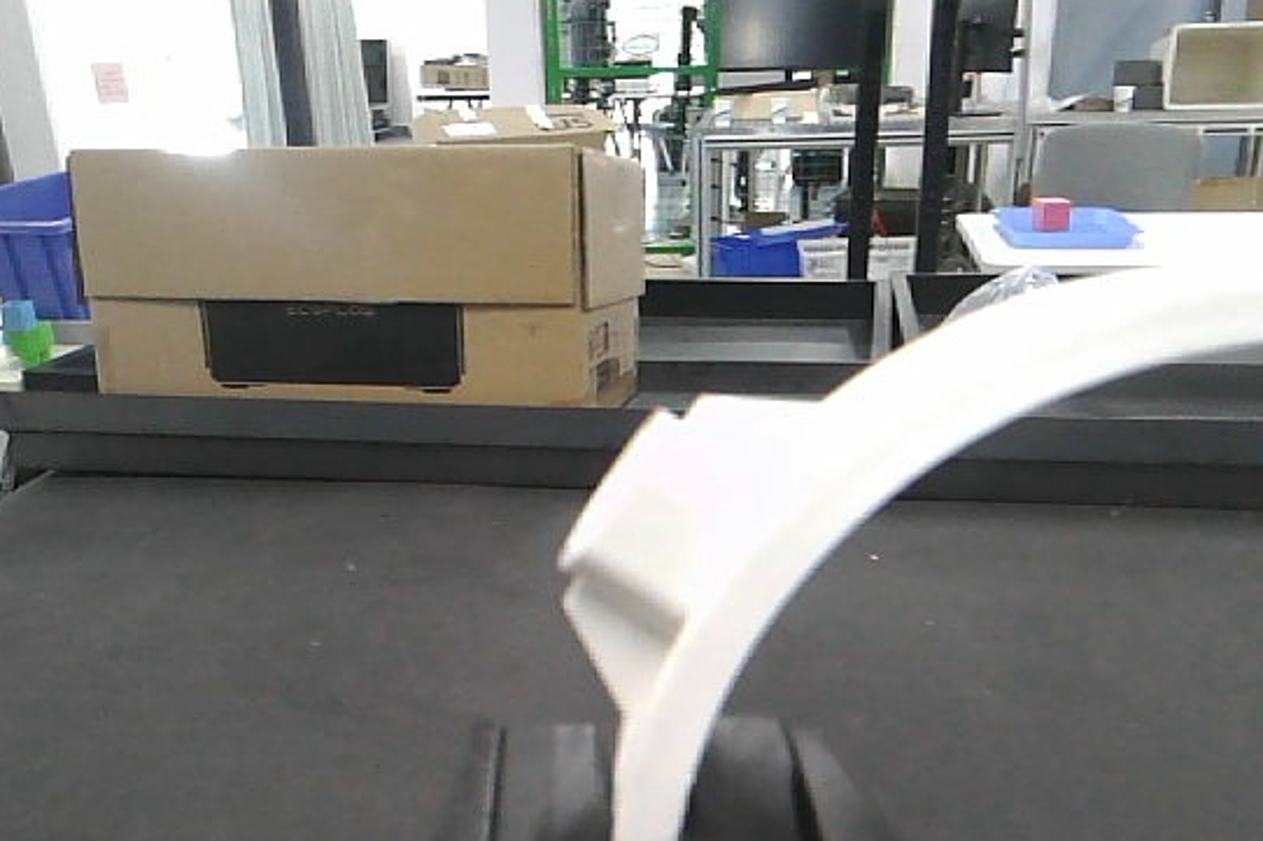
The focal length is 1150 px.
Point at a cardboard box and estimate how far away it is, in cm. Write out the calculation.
Location: (292, 273)
Endpoints: (84, 280), (640, 273)
Size in the image = √((640 − 84)² + (280 − 273)²) = 556 px
True size ≈ 49.5 cm
Depth = focal length × true size / size in the image = 1150 × 49.5 / 556 = 102.4 cm
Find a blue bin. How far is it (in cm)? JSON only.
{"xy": [1, 241], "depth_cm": 161.5}
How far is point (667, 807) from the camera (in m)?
0.09
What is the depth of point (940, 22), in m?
1.82
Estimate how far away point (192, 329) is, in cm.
103.2
